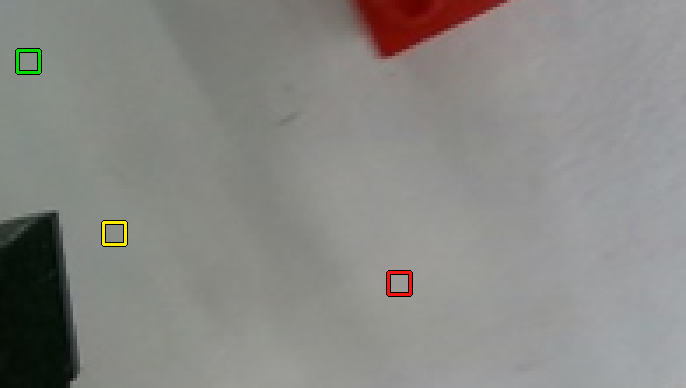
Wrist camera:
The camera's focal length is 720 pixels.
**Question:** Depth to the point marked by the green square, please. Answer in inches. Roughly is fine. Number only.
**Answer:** 6

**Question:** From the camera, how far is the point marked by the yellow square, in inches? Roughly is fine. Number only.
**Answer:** 6

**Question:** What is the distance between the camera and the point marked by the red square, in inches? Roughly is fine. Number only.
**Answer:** 7

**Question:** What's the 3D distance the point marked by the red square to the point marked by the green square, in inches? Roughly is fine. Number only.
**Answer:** 4

